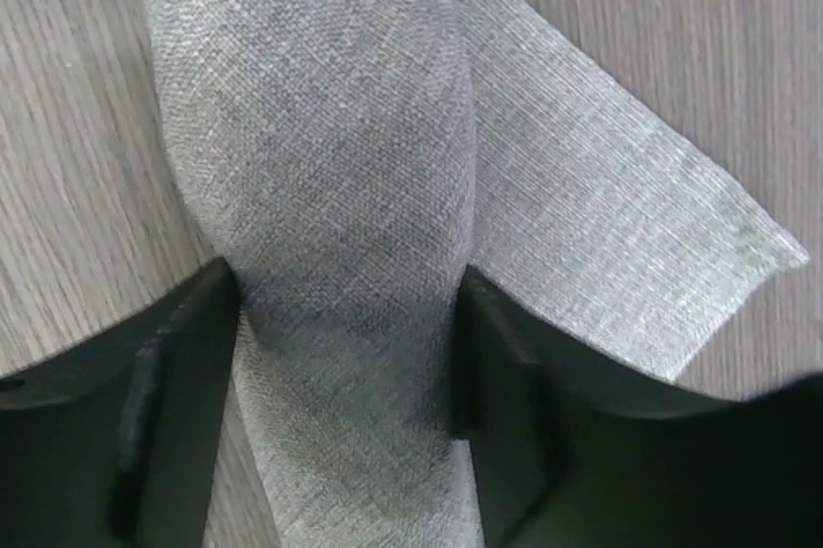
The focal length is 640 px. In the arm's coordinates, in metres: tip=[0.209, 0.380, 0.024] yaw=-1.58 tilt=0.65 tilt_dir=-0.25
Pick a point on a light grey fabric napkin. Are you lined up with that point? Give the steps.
Light grey fabric napkin: pixel (383, 126)
Spot straight below the gripper: (343, 279)
Error right in the image ~ 0.003 m
Error up in the image ~ 0.039 m
Image right, in the arm's axes = (cos(yaw), sin(yaw)) = (cos(-1.58), sin(-1.58)) = (-0.009, -1.000)
Image up, in the arm's axes = (-sin(yaw), cos(yaw)) = (1.000, -0.009)
Move = error right * image right + error up * image up = 0.003 * (-0.009, -1.000) + 0.039 * (1.000, -0.009) = (0.039, -0.003) m
Target = tip + move = (0.209, 0.380) + (0.039, -0.003) = (0.248, 0.377) m
Distance to move = sqrt(0.039**2 + (-0.003)**2) = 0.039 m
Lined up (within 0.02 m)? 0.039 >= 0.02, so no
